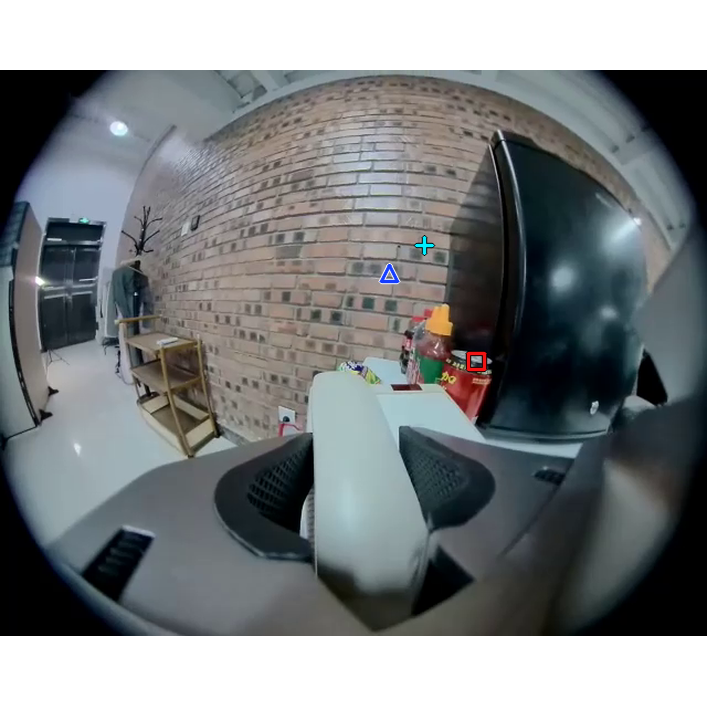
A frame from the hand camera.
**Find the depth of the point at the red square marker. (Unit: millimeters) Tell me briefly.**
It's roughly 177 millimetres from the lens.

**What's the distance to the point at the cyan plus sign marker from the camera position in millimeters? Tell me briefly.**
Somewhere near 474 millimetres.

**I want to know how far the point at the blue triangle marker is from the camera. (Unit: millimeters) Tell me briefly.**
521 millimetres from the camera.

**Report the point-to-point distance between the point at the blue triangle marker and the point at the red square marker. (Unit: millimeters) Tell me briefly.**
Roughly 439 millimetres in a straight line.

